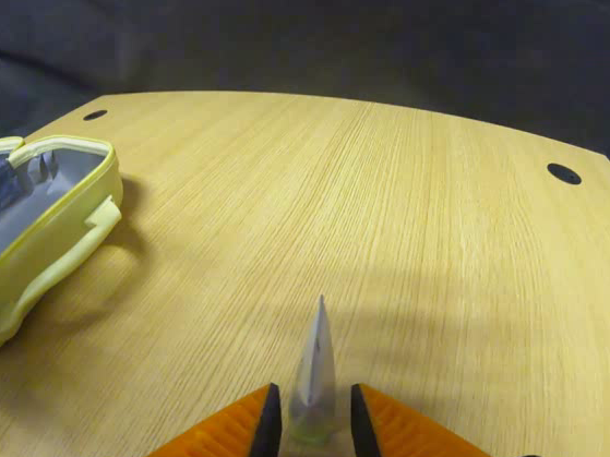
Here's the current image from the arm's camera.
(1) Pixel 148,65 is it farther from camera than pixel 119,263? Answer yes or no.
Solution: Yes
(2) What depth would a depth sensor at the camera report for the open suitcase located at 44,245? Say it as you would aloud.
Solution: Nine inches
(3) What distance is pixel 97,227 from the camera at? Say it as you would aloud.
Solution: Ten inches
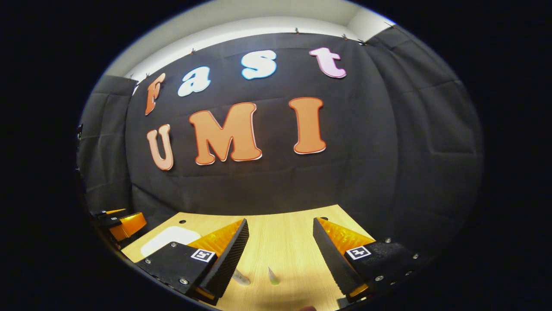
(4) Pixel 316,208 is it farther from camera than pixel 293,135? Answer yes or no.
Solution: Yes
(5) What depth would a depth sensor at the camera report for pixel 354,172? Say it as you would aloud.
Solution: Twenty-nine inches
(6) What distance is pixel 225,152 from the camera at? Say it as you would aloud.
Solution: Twenty-seven inches
